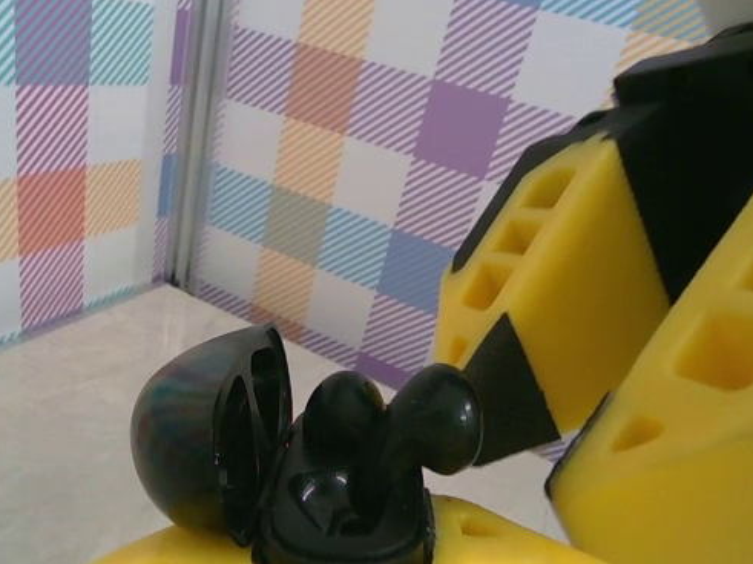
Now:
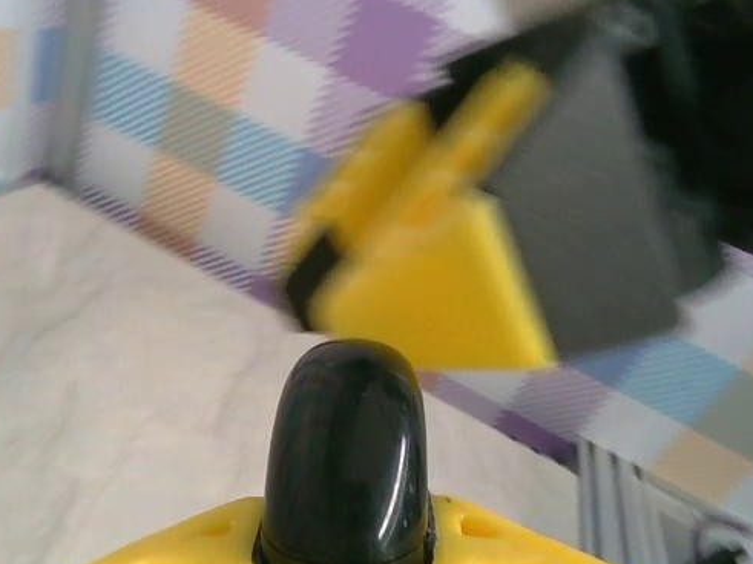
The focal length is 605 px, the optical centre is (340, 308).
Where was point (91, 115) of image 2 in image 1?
[205, 222]
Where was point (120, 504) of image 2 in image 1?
hidden
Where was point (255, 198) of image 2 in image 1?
[353, 280]
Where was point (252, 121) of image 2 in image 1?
[345, 211]
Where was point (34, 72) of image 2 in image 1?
[158, 191]
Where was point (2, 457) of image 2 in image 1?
[141, 520]
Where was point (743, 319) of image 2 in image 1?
out of view
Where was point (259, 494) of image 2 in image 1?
hidden
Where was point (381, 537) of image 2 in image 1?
moved
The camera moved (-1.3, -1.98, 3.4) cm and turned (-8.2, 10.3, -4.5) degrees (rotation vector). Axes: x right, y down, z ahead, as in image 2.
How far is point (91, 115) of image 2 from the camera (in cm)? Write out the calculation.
Match in image 1: (205, 222)
Lens distortion: small
Corrected for the turn = (205, 222) rotated by (8.2, -10.3, 4.5) degrees = (89, 107)
Shift in y = 107 − 115 = -8 px, too small to triangulate
Depth by eye ≈ 75.2 cm
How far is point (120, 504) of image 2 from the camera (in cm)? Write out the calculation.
Match in image 1: hidden, so can't triangulate
Depth by eye ≈ 41.7 cm
